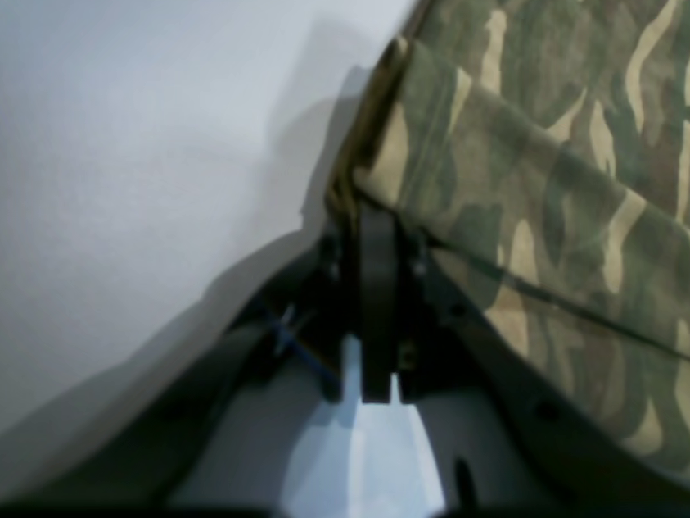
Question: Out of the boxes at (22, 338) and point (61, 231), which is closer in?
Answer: The camera can't see the boxes from here.

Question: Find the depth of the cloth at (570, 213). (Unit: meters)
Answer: Roughly 0.140m from the viewpoint.

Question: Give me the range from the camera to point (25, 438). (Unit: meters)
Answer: Point (25, 438) sits about 0.092m away.

